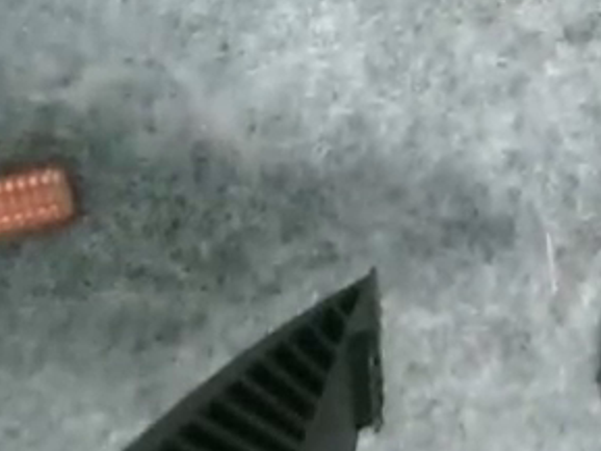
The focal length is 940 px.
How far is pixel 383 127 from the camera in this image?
140 mm

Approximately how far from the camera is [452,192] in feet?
0.461

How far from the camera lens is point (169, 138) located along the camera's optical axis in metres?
0.138

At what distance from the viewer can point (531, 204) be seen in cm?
14.1

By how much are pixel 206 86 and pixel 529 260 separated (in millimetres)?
55

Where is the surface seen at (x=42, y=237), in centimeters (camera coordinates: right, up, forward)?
(-3.5, -0.2, 13.7)

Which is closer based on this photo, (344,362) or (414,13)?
(344,362)

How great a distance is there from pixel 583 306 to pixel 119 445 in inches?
2.77

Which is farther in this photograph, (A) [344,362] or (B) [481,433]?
(B) [481,433]

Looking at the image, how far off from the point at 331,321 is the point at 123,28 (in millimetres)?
53

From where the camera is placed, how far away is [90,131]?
13.7 cm

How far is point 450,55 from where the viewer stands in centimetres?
14.1

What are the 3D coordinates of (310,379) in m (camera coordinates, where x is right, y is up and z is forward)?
(0.001, -0.018, 0.111)

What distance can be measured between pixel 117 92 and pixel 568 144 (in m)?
0.068

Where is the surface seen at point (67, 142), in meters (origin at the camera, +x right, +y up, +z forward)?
(-0.032, 0.012, 0.137)

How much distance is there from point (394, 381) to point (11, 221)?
57 millimetres

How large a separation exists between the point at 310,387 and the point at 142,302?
36mm

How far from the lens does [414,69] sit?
5.52 inches

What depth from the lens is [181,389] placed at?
139 millimetres

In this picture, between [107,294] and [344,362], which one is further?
[107,294]

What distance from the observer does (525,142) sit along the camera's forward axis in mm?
141
